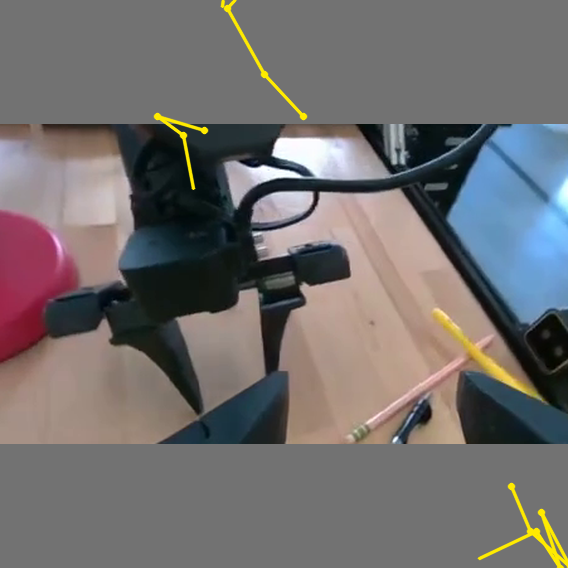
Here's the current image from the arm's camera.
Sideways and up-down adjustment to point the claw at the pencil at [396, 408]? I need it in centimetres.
right: 4.8 centimeters; down: 12.5 centimeters
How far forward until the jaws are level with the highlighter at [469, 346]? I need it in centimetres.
24.0 centimeters
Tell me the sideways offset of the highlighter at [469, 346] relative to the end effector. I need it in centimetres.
right: 12.0 centimeters
